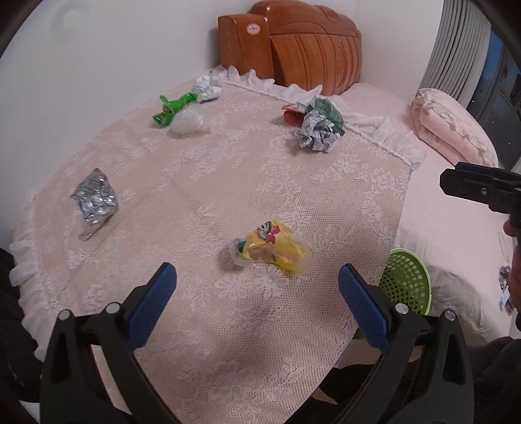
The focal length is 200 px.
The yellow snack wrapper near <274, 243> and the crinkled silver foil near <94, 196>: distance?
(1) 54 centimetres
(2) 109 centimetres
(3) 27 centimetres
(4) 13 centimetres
3
